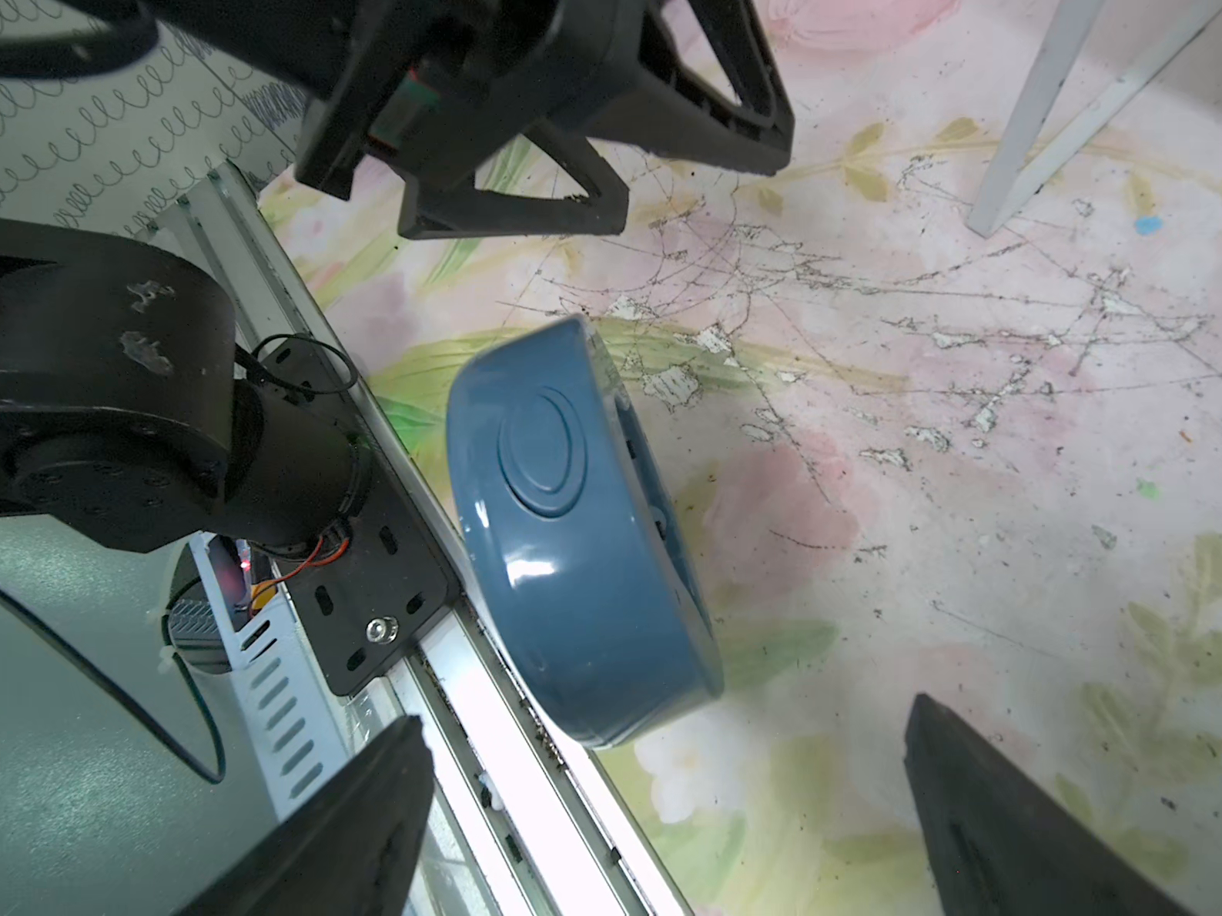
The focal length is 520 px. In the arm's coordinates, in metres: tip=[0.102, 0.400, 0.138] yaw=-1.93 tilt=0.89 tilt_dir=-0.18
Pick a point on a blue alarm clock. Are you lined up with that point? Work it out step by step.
Blue alarm clock: at (574, 536)
Going straight down, the gripper lands at: (732, 710)
Error right in the picture: about -0.020 m
Error up in the picture: about 0.036 m
Picture right, in the arm's axes = (cos(yaw), sin(yaw)) = (cos(-1.93), sin(-1.93)) = (-0.352, -0.936)
Picture up, in the arm's axes = (-sin(yaw), cos(yaw)) = (0.936, -0.352)
Move = error right * picture right + error up * picture up = -0.020 * (-0.352, -0.936) + 0.036 * (0.936, -0.352) = (0.041, 0.006) m
Target = tip + move = (0.102, 0.400) + (0.041, 0.006) = (0.143, 0.406) m
Distance to move = sqrt(0.041^2 + 0.006^2) = 0.041 m
Lined up (within 0.02 m)? 0.041 >= 0.02, so no
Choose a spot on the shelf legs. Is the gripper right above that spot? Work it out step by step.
Shelf legs: at (1028, 113)
Going straight down, the gripper lands at: (732, 710)
Error right in the picture: about 0.124 m
Error up in the picture: about 0.188 m
Picture right, in the arm's axes = (cos(yaw), sin(yaw)) = (cos(-1.93), sin(-1.93)) = (-0.352, -0.936)
Picture up, in the arm's axes = (-sin(yaw), cos(yaw)) = (0.936, -0.352)
Move = error right * picture right + error up * picture up = 0.124 * (-0.352, -0.936) + 0.188 * (0.936, -0.352) = (0.132, -0.182) m
Target = tip + move = (0.102, 0.400) + (0.132, -0.182) = (0.234, 0.218) m
Distance to move = sqrt(0.132^2 + (-0.182)^2) = 0.225 m
Lined up (within 0.02 m)? 0.225 >= 0.02, so no
